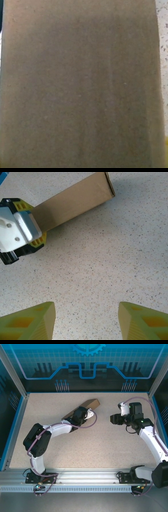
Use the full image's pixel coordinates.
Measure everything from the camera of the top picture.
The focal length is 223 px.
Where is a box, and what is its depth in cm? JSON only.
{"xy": [76, 54], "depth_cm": 7.0}
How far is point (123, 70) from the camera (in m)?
0.068
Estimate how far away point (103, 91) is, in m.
0.068
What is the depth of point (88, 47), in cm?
7.0
